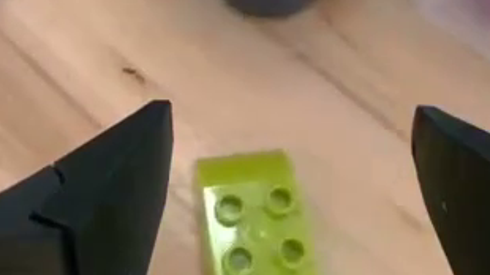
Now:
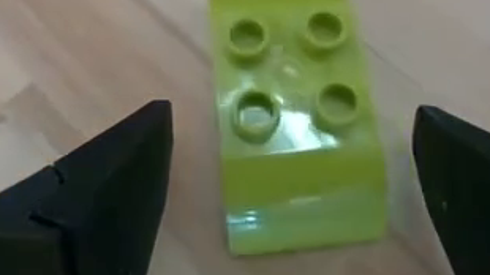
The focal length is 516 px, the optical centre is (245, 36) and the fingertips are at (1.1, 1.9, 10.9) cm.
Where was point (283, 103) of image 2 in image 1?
[258, 255]
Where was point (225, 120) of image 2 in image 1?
[218, 267]
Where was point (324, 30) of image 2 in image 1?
[280, 200]
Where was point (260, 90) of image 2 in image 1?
[241, 246]
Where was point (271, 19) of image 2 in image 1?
[246, 194]
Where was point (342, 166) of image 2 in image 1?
out of view
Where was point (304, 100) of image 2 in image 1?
[270, 252]
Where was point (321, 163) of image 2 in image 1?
out of view
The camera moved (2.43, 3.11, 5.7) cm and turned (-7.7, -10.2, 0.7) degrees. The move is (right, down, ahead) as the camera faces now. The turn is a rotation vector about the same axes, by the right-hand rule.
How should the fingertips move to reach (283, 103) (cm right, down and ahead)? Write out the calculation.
In image 1: (258, 255)
Lens distortion: small
With the camera's turn undone = (258, 255) rotated by (7.7, 10.2, -0.7) degrees = (351, 180)
Disparity in y = 180 - 103 = 77 px
Pixels from centre = 180 - 36 = 144 px
Depth = (focal length * move down - pixels from centre * move ahead) / disparity = (516 * 3.11 - 144 * 5.7) / 77 = (1604.76 - 820.8) / 77 = 783.96 / 77 = 10.2 cm
Right of the camera = (x - centre x) * depth / focal length = (283 - 245) * 10.2 / 516 = 0.8 cm
Down from the camera = (y - centre y) * depth / focal length = (103 - 36) * 10.2 / 516 = 1.3 cm
From the fingertips = (right, down, depth) - fingertips = (0.8, 1.3, 10.2) - (1.1, 1.9, 10.9) = (-0.3, -0.6, -0.7) cm
Would closing now pinch that exact spot? yes
